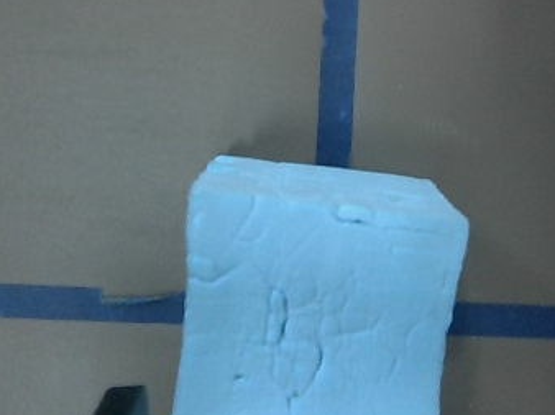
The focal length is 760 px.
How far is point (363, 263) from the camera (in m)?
0.157
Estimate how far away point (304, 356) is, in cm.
15.8
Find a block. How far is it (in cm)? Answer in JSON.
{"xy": [324, 269], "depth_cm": 15.7}
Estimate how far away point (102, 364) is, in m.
0.218
